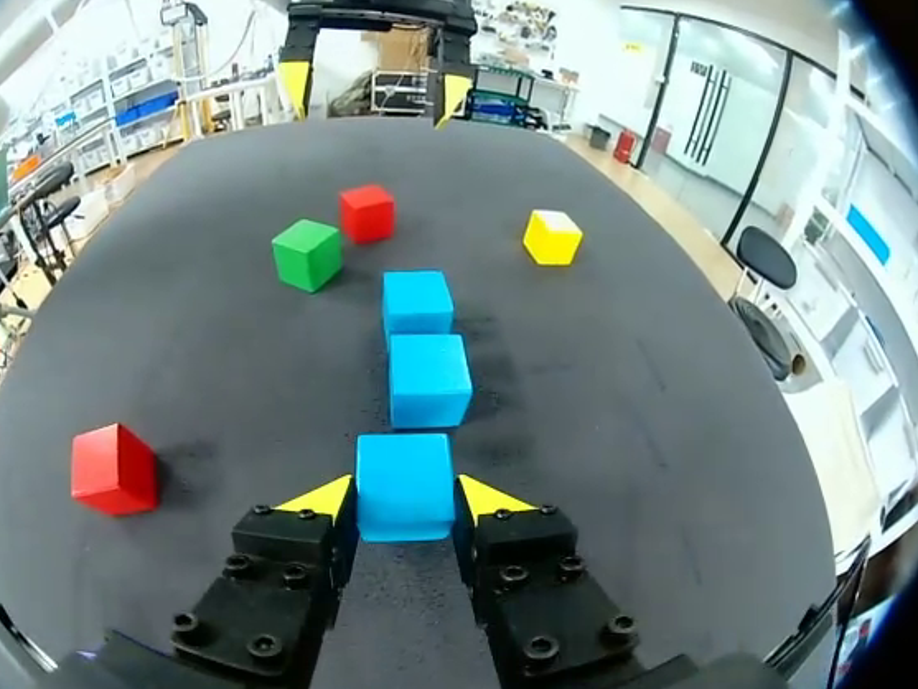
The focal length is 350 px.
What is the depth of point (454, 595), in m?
0.11
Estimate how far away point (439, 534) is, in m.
0.10
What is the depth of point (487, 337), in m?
0.19
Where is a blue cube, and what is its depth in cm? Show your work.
Location: (404, 473)
Edges: (356, 487), (452, 487)
Span in pixels = 452 - 356 = 96 px
Actual span ~ 2.8 cm
Depth = focal length * actual span / span in pixels = 350 * 2.8 / 96 = 10.2 cm
